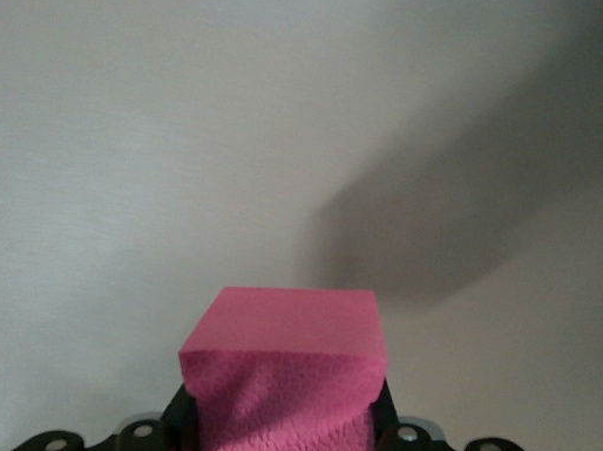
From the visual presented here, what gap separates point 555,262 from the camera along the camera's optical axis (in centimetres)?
24.4

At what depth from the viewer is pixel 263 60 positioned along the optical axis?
0.732ft

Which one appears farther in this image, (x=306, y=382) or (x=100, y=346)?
(x=100, y=346)

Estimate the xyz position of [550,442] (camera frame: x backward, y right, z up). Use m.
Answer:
(-0.278, 0.158, -0.137)

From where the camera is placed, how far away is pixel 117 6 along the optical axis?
0.220 meters

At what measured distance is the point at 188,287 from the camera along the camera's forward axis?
260 mm

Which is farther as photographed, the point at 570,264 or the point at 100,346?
the point at 100,346

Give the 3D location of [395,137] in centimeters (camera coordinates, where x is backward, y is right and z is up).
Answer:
(-23.0, 4.8, 4.5)

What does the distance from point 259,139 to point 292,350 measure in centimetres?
13.1

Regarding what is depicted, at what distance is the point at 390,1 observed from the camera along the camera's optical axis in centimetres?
21.3

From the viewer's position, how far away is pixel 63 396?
0.286 m

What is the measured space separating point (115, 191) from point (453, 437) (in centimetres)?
25.0

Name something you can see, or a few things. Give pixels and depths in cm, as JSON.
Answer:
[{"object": "small crimson foam cube", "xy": [282, 401], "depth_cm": 13.3}]

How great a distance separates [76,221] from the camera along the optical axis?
0.252m

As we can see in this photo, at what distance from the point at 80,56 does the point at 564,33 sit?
23.4 cm

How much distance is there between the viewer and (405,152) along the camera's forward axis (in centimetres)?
23.2

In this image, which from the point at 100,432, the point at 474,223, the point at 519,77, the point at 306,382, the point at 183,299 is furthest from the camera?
the point at 100,432
